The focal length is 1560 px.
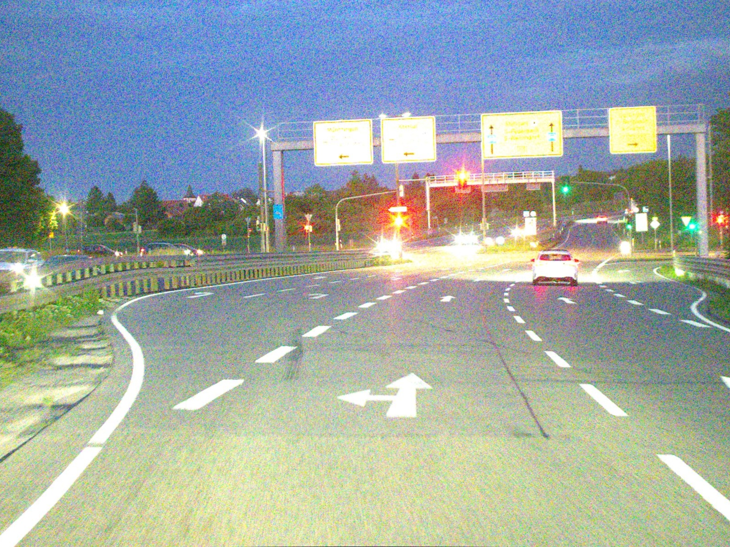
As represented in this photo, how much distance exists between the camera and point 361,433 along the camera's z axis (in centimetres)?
1266

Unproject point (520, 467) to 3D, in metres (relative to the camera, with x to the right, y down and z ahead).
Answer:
(1.08, 1.34, 10.83)

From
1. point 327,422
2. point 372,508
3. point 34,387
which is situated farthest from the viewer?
point 34,387

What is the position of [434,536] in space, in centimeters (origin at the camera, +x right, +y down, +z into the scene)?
(37, 137, 820)

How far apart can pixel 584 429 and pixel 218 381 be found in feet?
18.3

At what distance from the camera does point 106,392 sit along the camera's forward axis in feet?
54.2

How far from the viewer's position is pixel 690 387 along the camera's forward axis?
56.4 feet

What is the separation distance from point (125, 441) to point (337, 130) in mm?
68327

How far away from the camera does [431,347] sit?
77.3ft

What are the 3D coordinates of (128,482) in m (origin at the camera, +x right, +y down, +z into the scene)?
(-1.52, 1.34, 10.05)

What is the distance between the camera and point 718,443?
12.3 meters

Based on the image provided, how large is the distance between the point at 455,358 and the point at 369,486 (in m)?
11.3

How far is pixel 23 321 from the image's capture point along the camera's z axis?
27195mm

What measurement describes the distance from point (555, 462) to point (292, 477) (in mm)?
1974

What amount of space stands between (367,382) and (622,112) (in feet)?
203

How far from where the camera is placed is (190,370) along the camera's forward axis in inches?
743

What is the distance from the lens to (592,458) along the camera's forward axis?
445 inches

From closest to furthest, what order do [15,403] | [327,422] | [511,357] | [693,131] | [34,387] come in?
[327,422], [15,403], [34,387], [511,357], [693,131]

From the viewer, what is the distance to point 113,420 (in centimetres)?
1360

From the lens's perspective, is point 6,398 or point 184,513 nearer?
point 184,513

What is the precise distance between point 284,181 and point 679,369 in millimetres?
60987

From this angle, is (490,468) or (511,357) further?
(511,357)

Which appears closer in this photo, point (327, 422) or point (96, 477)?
point (96, 477)
